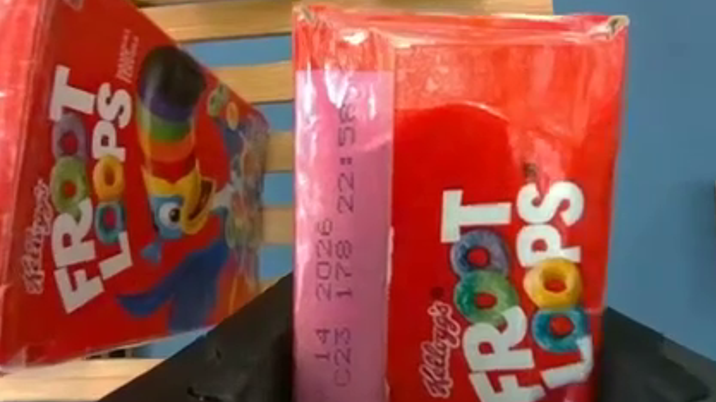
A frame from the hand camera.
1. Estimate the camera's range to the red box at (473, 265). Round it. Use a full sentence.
The camera is separated from the red box at (473, 265) by 7 cm.
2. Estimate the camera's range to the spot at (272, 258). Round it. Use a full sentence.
The camera is separated from the spot at (272, 258) by 20 cm.
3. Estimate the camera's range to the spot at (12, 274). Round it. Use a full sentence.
The camera is separated from the spot at (12, 274) by 9 cm.
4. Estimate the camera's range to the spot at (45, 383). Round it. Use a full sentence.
The camera is separated from the spot at (45, 383) by 20 cm.
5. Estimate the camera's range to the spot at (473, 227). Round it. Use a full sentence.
The camera is separated from the spot at (473, 227) by 7 cm.
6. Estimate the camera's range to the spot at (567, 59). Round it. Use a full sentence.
The camera is separated from the spot at (567, 59) by 7 cm.
